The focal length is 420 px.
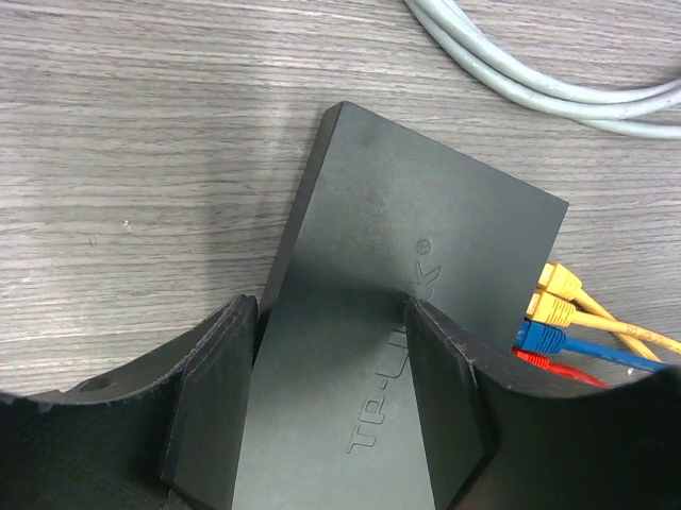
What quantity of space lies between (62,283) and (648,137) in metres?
0.252

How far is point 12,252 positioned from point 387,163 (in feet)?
0.413

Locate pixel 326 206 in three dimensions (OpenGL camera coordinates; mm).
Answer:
(-5, 16, -135)

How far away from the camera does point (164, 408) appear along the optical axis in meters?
0.070

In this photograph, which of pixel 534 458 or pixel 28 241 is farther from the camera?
pixel 28 241

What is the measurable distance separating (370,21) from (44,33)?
0.106 metres

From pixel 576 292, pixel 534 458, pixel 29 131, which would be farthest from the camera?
pixel 576 292

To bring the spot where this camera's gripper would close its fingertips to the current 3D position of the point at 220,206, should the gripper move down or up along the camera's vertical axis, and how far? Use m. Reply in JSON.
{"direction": "up", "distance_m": 0.036}

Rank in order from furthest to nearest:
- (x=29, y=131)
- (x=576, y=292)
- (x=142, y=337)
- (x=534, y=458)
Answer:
(x=576, y=292)
(x=142, y=337)
(x=29, y=131)
(x=534, y=458)

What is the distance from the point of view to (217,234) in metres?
0.151

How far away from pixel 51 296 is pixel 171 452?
0.319 feet

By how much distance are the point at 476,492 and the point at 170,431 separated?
0.193 feet

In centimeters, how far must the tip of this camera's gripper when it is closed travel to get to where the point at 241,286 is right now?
3.6

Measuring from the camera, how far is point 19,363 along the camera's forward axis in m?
0.141

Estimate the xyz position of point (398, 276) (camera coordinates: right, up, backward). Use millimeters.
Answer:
(20, -7, -146)

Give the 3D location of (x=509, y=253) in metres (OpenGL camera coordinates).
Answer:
(0.063, 0.001, -0.158)

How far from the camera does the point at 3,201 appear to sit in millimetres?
131

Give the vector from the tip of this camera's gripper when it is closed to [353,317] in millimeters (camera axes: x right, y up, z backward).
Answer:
(8, -2, 5)

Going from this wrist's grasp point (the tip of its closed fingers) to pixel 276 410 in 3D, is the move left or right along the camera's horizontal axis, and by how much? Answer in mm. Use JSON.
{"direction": "left", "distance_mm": 19}

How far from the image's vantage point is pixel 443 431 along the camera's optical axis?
102 mm

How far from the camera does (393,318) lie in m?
0.149

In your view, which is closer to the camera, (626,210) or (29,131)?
(29,131)

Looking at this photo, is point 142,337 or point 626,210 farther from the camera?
point 626,210

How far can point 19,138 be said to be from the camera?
0.129 m

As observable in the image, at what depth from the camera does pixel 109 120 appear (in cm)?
13.5

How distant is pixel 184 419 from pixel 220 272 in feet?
0.264

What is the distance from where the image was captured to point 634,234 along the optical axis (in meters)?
0.208
